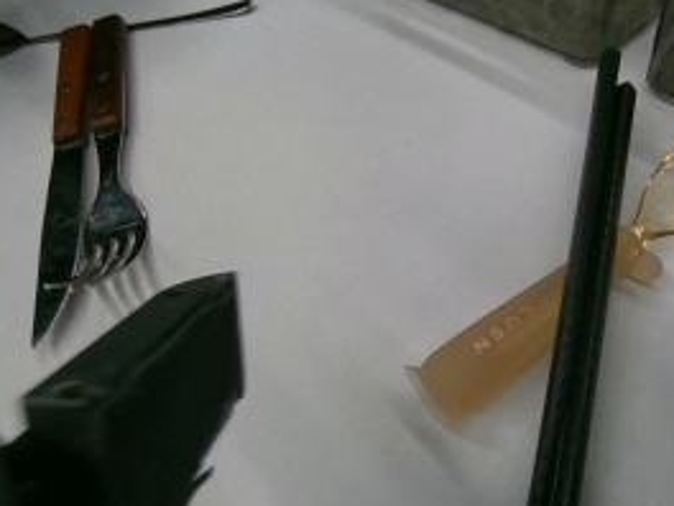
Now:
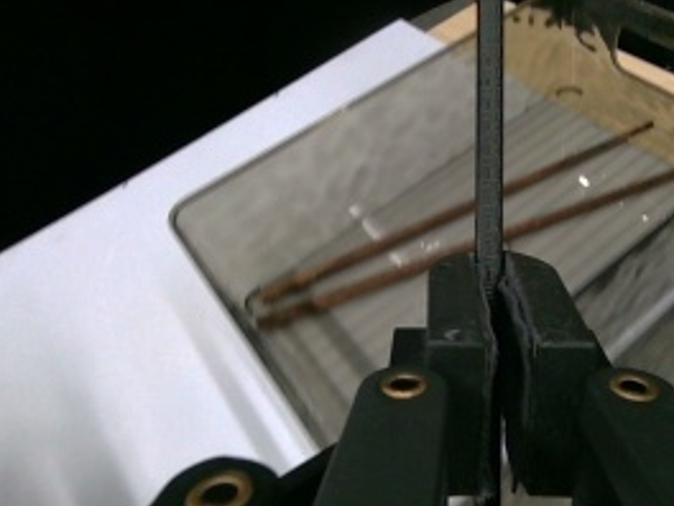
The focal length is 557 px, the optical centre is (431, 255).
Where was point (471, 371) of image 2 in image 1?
out of view
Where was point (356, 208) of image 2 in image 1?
out of view
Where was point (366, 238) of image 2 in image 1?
out of view
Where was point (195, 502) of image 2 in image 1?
on the gripper
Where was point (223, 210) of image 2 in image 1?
out of view
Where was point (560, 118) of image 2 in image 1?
out of view
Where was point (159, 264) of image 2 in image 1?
out of view
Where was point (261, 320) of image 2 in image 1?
out of view
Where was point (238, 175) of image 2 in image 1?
out of view
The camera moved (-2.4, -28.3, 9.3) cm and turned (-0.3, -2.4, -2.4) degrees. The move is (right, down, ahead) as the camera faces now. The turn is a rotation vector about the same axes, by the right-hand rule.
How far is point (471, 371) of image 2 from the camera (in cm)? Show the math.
Match in image 1: out of view, so can't triangulate
Depth ≈ 7.5 cm
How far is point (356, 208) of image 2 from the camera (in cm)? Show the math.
Match in image 1: out of view, so can't triangulate
Depth ≈ 32.3 cm
